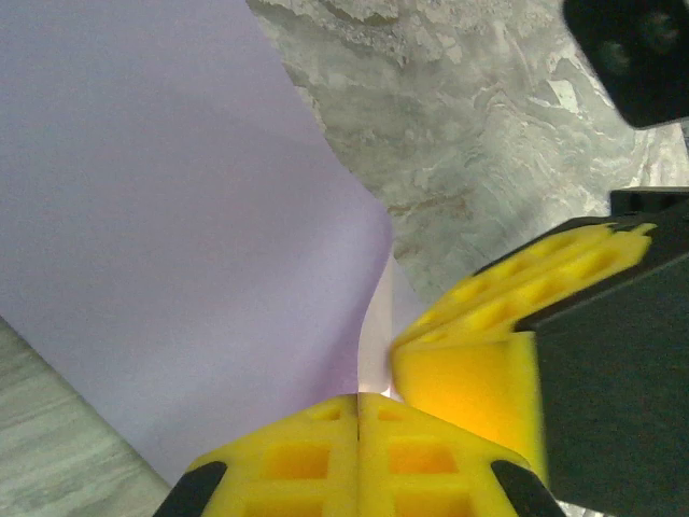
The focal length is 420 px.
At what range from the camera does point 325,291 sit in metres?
0.136

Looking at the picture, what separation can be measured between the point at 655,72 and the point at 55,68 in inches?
5.46

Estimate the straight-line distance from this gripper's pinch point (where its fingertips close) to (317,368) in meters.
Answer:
0.041

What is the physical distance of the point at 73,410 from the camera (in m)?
0.093

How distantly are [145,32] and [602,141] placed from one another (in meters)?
0.290

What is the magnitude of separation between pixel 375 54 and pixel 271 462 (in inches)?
5.70

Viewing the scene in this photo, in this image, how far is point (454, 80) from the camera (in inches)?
7.42

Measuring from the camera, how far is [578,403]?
7.9cm

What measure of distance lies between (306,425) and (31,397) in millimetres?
61

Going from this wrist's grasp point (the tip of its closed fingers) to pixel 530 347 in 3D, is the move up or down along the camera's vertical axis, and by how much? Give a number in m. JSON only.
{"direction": "up", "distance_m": 0.018}

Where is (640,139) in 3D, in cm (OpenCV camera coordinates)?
(23.3, -9.6, 33.5)

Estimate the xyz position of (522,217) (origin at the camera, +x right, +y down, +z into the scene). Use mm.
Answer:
(88, -22, 215)

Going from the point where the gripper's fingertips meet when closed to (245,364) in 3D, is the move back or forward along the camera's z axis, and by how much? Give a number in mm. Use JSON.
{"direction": "forward", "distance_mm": 25}

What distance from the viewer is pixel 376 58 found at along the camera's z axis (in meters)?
0.159

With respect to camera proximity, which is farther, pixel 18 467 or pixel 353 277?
pixel 353 277

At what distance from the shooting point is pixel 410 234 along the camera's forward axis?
0.536ft

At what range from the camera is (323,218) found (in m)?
0.139

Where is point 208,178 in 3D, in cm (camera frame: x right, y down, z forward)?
(-3.9, -2.2, 11.6)

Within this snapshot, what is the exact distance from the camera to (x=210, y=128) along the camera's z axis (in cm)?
11.7

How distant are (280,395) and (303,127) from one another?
0.274ft

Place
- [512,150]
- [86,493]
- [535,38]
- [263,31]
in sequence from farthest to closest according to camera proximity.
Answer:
[535,38], [512,150], [263,31], [86,493]

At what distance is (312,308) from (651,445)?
90 millimetres

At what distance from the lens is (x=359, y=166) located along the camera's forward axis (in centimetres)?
15.0

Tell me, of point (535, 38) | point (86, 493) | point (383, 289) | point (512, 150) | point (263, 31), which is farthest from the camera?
point (535, 38)

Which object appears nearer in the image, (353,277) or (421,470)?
(421,470)

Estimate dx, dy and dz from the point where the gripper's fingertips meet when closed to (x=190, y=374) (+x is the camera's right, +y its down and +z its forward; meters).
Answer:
(-0.043, -0.005, 0.016)

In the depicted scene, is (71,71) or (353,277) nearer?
(71,71)
